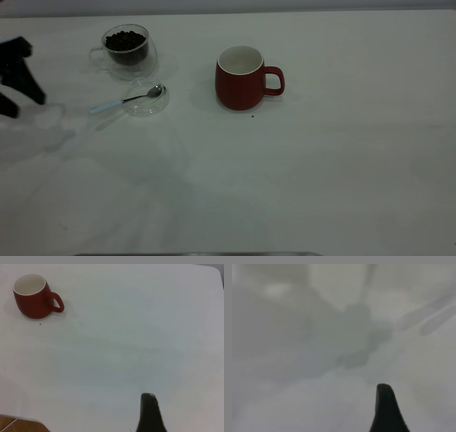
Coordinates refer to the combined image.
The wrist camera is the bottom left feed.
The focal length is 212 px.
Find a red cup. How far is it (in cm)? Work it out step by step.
Position in the image: (31, 303)
Edge pixels: (16, 302), (50, 291)
Span in pixels = √((50 - 16)² + (302 - 291)²) = 36 px
True span ≈ 9.0 cm
Depth = focal length × true span / span in pixels = 212 × 9.0 / 36 = 53.0 cm
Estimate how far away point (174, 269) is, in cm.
70.0
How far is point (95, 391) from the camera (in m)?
0.483
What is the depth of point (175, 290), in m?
0.650
